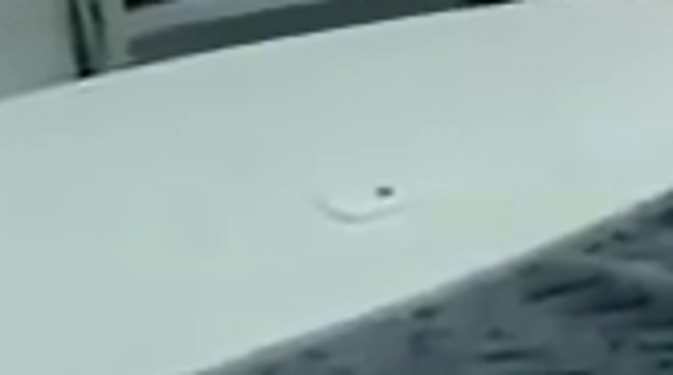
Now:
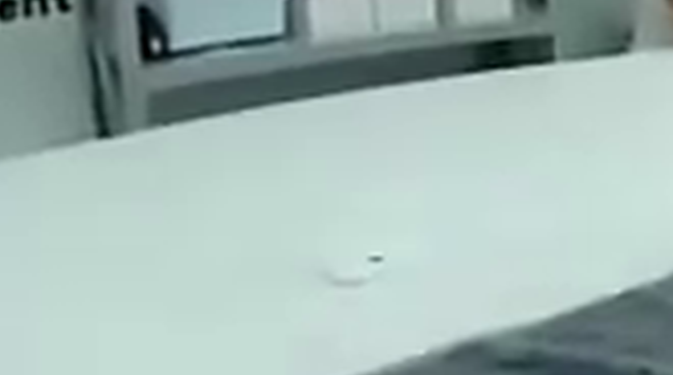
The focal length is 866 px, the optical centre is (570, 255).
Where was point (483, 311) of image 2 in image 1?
[492, 243]
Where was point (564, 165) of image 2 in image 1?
[571, 94]
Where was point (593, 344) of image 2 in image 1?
[621, 276]
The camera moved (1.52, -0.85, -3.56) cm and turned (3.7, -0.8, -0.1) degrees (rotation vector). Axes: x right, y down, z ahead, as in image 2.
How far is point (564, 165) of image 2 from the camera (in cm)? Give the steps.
In image 1: (571, 94)
Lens distortion: small
Without the rotation = (571, 94) rotated by (-3.7, 0.8, 0.1) degrees = (583, 151)
Disparity in x = 583 - 564 = 19 px
Pixels from centre = 583 - 570 = 13 px
Depth = (focal length * move right - pixels from centre * move ahead) / disparity = (866 * 1.52 - 13 * (-3.56)) / 19 = (1316.32 - (-46.28)) / 19 = 1362.6 / 19 = 71.7 cm
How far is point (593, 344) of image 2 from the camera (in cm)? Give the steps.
In image 1: (621, 276)
Lens distortion: small
Without the rotation = (621, 276) rotated by (-3.7, 0.8, 0.1) degrees = (633, 332)
Disparity in x = 633 - 593 = 40 px
Pixels from centre = 633 - 570 = 63 px
Depth = (focal length * move right - pixels from centre * move ahead) / disparity = (866 * 1.52 - 63 * (-3.56)) / 40 = (1316.32 - (-224.28)) / 40 = 1540.6 / 40 = 38.5 cm
